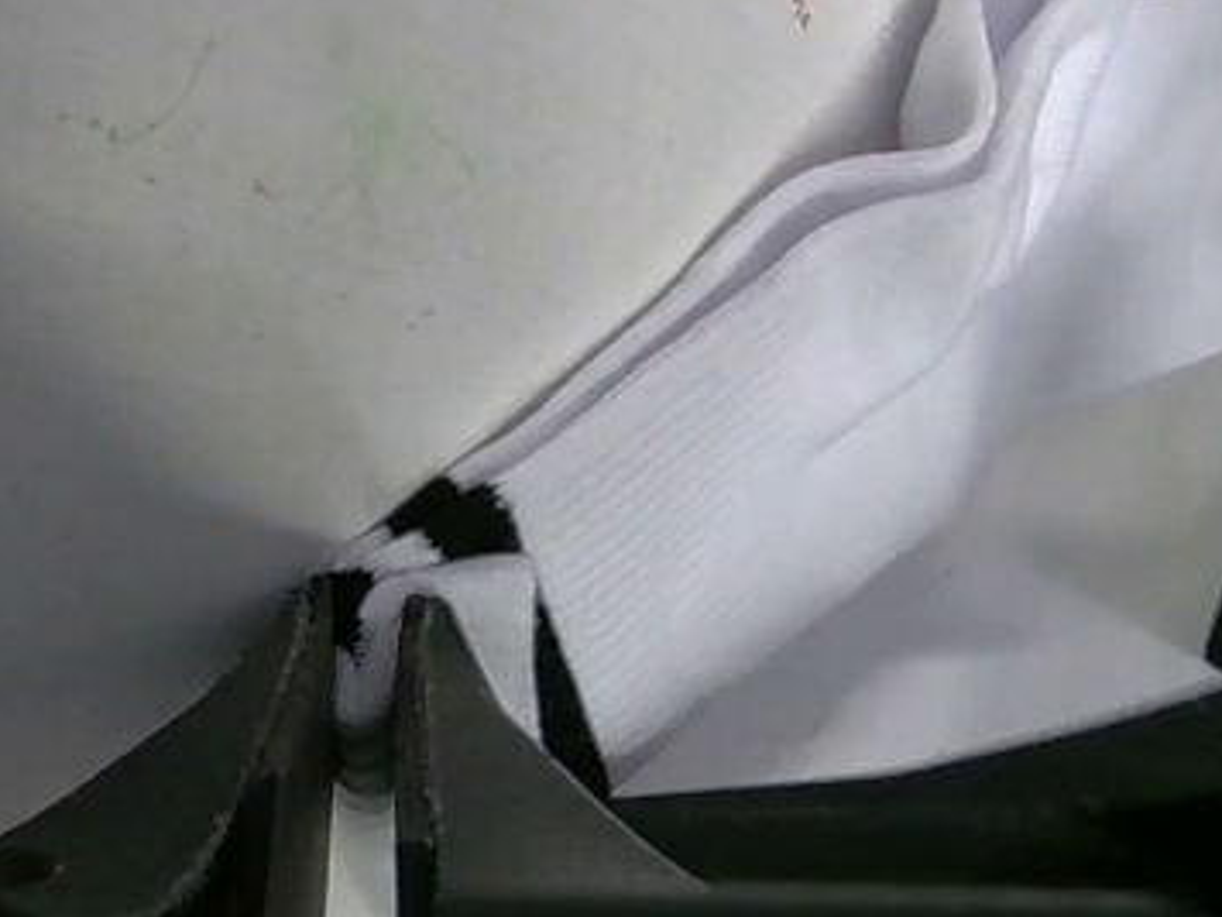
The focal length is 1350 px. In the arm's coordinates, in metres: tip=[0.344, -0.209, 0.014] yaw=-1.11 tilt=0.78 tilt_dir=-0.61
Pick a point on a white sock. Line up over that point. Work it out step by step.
White sock: pixel (1134, 176)
Going straight down, the gripper lands at: (331, 591)
Offset right in the picture ≈ 0.139 m
Offset up in the picture ≈ 0.025 m
Picture right, in the arm's axes = (cos(yaw), sin(yaw)) = (cos(-1.11), sin(-1.11)) = (0.445, -0.896)
Picture up, in the arm's axes = (-sin(yaw), cos(yaw)) = (0.896, 0.445)
Move = offset right × picture right + offset up × picture up = 0.139 × (0.445, -0.896) + 0.025 × (0.896, 0.445) = (0.084, -0.113) m
Goal = tip + move = (0.344, -0.209) + (0.084, -0.113) = (0.428, -0.322) m
Length of the move = √(0.084² + (-0.113)²) = 0.141 m
Lined up already (within 0.02 m)? 0.141 ≥ 0.02, so no
